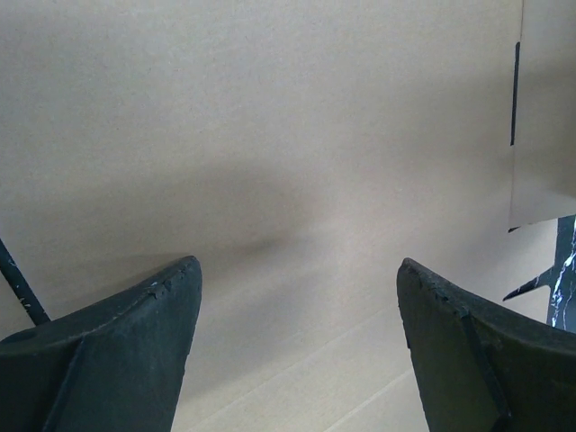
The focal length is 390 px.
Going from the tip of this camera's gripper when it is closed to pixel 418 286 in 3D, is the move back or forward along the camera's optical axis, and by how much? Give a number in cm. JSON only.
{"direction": "back", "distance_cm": 2.8}

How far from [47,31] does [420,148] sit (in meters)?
0.157

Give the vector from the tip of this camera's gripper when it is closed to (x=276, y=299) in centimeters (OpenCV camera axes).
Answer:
(-0.9, 1.8, 2.5)

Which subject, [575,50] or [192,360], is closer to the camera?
[192,360]

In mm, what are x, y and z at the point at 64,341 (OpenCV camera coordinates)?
(-41, 23, 72)

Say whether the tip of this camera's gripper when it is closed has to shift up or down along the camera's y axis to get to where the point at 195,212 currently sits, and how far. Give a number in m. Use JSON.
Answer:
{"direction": "up", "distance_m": 0.020}

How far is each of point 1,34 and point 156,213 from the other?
0.064 m

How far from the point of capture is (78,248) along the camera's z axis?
5.03 inches

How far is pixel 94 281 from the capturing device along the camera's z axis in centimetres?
13.3

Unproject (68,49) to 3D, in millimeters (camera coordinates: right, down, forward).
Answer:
(-62, -47, 112)

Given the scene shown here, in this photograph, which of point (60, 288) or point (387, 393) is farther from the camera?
point (387, 393)

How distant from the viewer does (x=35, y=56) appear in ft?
0.356

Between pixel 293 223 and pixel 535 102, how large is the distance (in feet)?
0.578

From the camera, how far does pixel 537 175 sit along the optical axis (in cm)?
25.2

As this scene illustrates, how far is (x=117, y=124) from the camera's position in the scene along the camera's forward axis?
0.403 feet

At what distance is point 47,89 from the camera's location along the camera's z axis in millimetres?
112

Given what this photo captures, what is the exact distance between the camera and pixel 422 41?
17.3 centimetres

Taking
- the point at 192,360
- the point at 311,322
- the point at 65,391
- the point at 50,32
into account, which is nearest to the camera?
the point at 65,391

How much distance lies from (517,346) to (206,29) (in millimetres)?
124

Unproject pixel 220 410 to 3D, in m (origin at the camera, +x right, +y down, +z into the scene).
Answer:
(-0.031, 0.089, 0.177)

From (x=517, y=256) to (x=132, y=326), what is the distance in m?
0.272

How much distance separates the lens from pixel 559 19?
0.705 feet

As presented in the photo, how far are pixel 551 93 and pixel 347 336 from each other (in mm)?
193

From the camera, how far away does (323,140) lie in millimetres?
162

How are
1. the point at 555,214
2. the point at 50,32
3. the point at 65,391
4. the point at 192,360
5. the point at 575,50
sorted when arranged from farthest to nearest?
1. the point at 555,214
2. the point at 575,50
3. the point at 192,360
4. the point at 50,32
5. the point at 65,391

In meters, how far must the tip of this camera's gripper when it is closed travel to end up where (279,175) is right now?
0.037

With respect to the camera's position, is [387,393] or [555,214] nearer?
[387,393]
